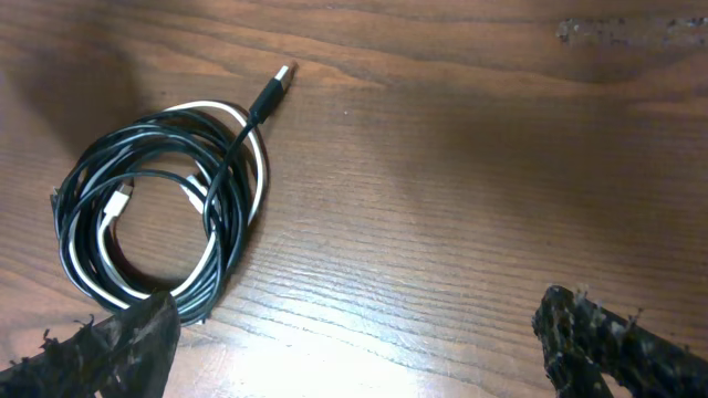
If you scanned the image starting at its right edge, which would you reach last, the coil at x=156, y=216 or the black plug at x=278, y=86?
the coil

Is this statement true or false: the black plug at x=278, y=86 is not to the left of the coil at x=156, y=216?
true

